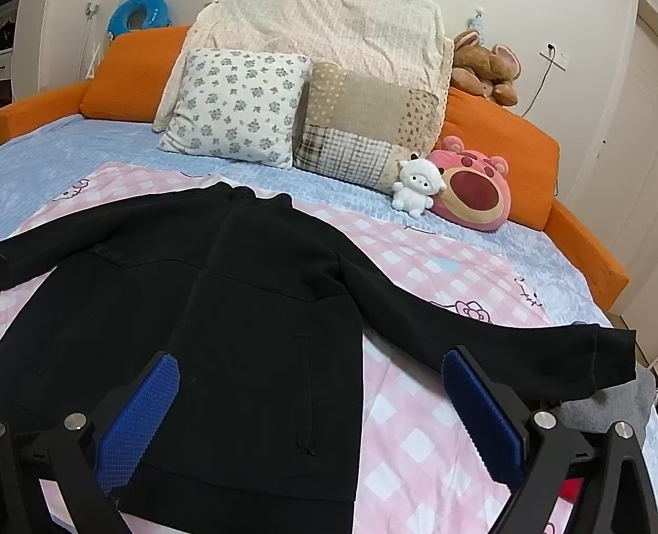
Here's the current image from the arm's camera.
Estimate depth: point x=313, y=91. [millimetres] Leave out the unit.
=> 871
Distance from point x=285, y=51 to the bed seen at x=46, y=143, in millimetres? Leave out the unit.
=> 844
